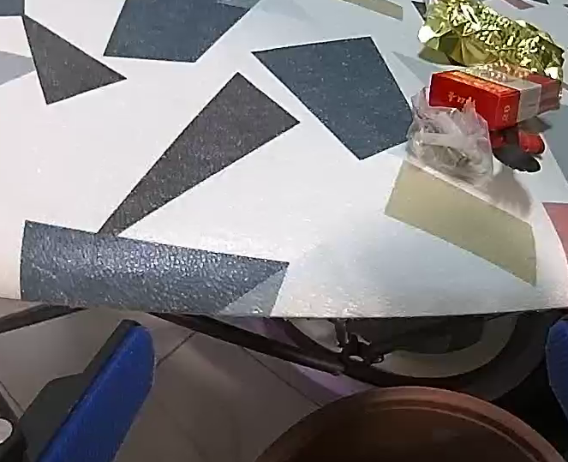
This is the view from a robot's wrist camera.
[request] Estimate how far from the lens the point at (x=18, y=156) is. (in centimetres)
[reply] Roughly 24.7 centimeters.
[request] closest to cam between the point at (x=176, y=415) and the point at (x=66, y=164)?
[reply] The point at (x=66, y=164).
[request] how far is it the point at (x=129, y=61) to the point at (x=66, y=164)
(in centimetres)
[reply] Roughly 10.8 centimeters.
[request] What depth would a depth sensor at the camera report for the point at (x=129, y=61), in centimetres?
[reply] Roughly 32.5 centimeters.
